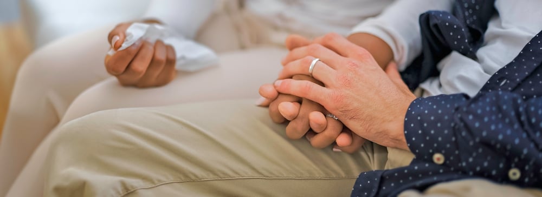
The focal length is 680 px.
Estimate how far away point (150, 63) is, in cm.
92.4
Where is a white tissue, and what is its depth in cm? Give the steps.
Position in the image: (178, 42)
Opposite edges: (126, 30), (217, 63)
Size in pixels = √((217 - 126)² + (63 - 30)²) = 97 px
Physical size ≈ 14.0 cm
Depth = focal length · physical size / size in pixels = 680 · 14.0 / 97 = 98.1 cm
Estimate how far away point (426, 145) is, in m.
0.76
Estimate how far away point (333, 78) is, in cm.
84.1
